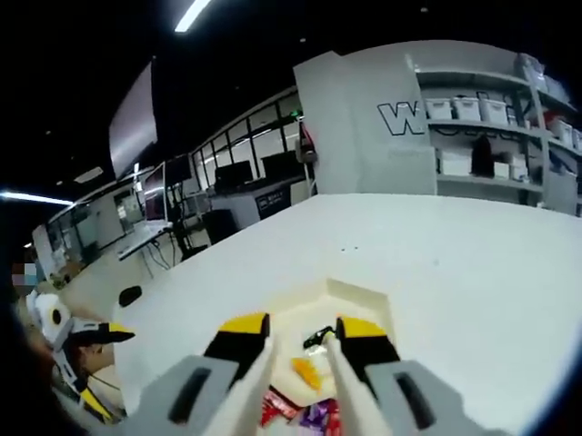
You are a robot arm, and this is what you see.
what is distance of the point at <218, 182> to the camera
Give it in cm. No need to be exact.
282 centimetres

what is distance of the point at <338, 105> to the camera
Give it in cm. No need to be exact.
210 centimetres

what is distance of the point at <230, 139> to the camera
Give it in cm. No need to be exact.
422 centimetres

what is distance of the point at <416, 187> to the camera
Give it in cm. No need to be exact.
84 centimetres

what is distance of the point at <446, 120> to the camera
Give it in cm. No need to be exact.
117 centimetres

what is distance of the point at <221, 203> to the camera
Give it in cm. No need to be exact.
259 centimetres

